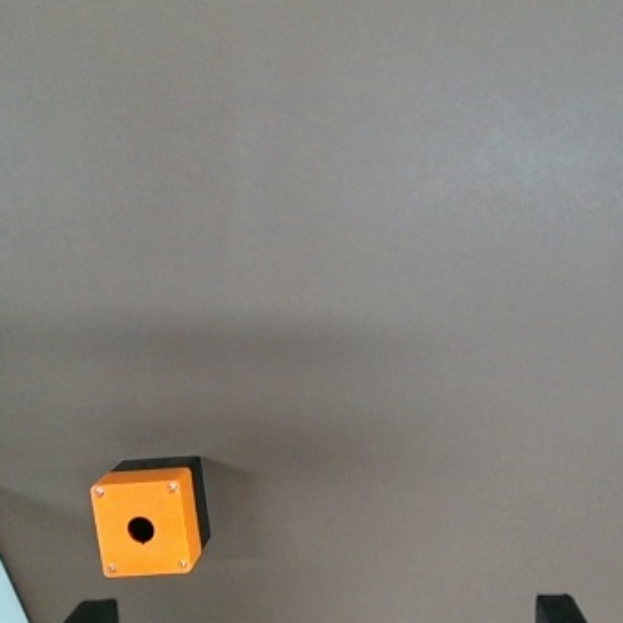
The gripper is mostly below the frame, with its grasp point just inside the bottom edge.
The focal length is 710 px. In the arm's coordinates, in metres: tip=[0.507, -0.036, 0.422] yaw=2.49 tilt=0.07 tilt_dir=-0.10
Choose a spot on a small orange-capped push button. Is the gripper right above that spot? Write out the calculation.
Small orange-capped push button: at (148, 510)
Spot straight below the gripper: (388, 343)
Error right in the picture: about -0.185 m
Error up in the picture: about -0.121 m
Picture right, in the arm's axes = (cos(yaw), sin(yaw)) = (cos(2.49), sin(2.49)) = (-0.795, 0.606)
Picture up, in the arm's axes = (-sin(yaw), cos(yaw)) = (-0.606, -0.795)
Move = error right * picture right + error up * picture up = -0.185 * (-0.795, 0.606) + (-0.121) * (-0.606, -0.795) = (0.220, -0.016) m
Goal = tip + move = (0.507, -0.036) + (0.220, -0.016) = (0.727, -0.052) m
Distance to move = sqrt(0.220^2 + (-0.016)^2) = 0.221 m
Lined up (within 0.02 m)? 0.221 >= 0.02, so no
